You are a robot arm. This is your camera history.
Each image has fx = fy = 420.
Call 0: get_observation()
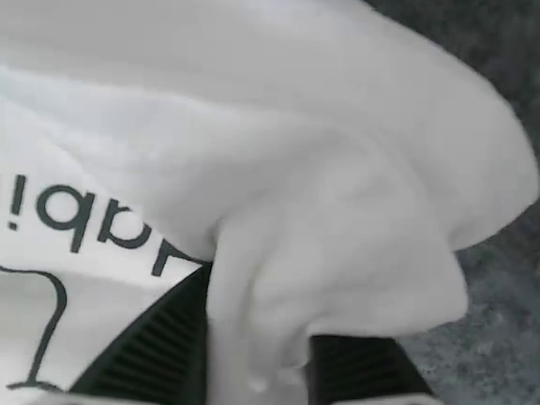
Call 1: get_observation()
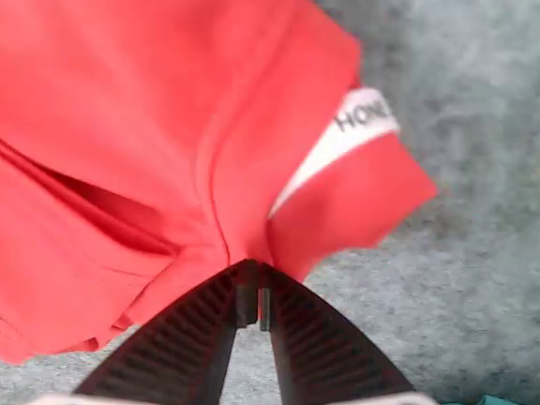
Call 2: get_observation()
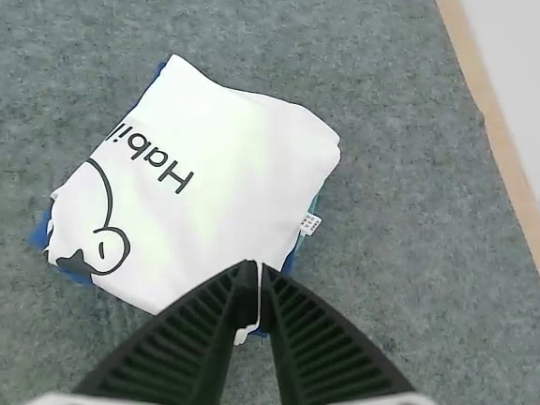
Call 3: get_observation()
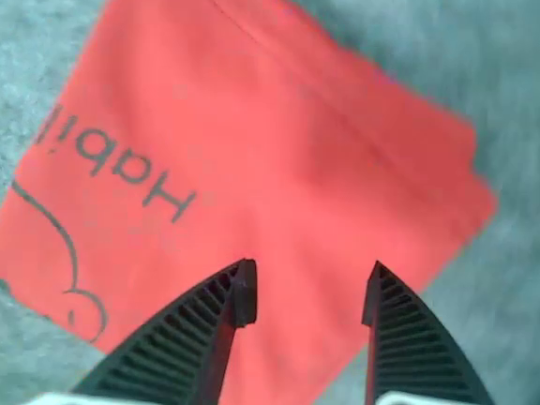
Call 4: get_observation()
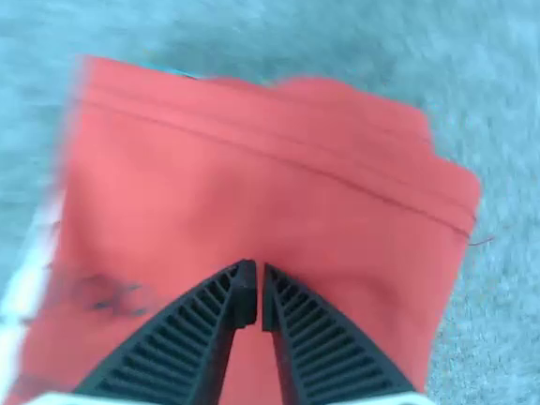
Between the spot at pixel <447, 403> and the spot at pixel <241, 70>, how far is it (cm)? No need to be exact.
21
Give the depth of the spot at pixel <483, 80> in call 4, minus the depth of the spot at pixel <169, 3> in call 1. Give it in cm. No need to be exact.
14
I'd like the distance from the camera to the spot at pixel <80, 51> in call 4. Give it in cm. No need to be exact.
23
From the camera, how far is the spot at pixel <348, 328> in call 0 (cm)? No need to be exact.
13
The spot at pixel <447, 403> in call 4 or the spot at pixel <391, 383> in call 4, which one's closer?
spot at pixel <391, 383> in call 4
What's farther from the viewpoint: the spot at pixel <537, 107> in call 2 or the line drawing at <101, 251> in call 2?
spot at pixel <537, 107> in call 2
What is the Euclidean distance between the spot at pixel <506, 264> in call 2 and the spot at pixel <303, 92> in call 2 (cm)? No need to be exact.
27
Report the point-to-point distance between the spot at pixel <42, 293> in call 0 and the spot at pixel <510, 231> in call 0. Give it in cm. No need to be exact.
17
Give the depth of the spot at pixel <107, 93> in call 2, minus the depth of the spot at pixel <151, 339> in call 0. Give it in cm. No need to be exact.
23
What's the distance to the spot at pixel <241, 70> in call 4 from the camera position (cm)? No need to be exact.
24
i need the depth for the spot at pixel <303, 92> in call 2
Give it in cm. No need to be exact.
40
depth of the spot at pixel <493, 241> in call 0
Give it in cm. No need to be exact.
12
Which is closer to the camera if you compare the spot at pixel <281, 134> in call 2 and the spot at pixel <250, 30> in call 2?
spot at pixel <281, 134> in call 2
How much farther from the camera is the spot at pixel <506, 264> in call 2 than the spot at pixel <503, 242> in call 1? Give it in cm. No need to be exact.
30
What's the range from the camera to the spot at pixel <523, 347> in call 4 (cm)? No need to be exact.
23
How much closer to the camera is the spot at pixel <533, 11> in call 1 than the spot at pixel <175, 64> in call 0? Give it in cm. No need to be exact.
4
